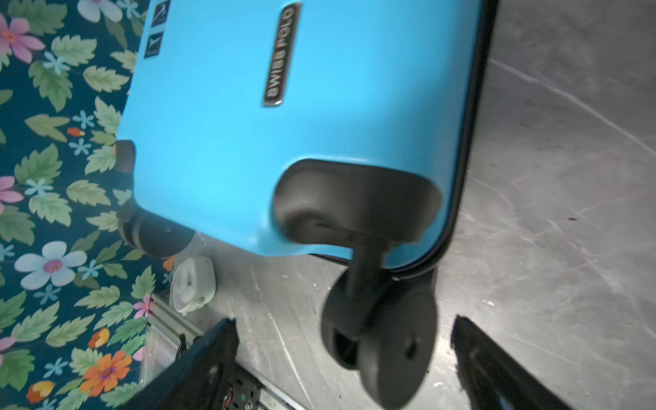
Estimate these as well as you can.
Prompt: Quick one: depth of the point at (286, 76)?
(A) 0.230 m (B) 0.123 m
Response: B

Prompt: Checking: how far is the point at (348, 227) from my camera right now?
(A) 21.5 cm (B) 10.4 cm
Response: B

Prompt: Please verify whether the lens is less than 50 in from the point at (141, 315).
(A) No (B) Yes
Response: B

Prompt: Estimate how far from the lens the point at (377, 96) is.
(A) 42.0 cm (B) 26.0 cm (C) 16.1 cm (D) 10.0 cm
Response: D

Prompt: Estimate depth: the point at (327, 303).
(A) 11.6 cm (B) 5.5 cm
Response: A

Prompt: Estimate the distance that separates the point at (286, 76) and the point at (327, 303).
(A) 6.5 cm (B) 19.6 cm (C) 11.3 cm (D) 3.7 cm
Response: C

